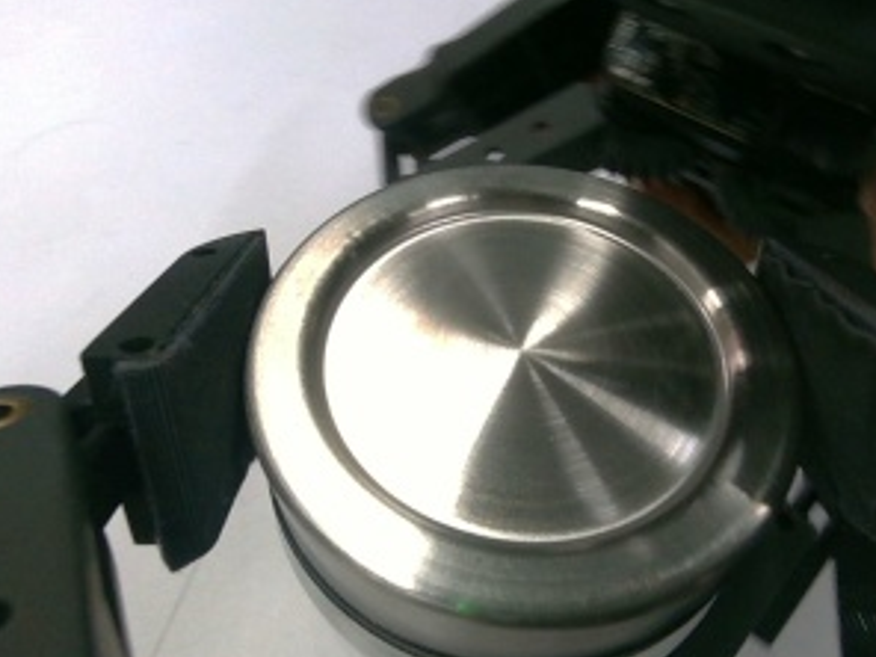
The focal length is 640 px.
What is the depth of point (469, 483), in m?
0.07
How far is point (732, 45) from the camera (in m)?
0.09
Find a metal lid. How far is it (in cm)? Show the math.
Position in the image: (519, 383)
Opposite edges: (278, 504), (771, 319)
Size in the image = sqrt((771 - 278)^2 + (504 - 319)^2) = 527 px
True size: about 6.7 cm
Distance from the camera = focal length * true size / size in the image = 640 * 6.7 / 527 = 8.1 cm
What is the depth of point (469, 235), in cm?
9.1
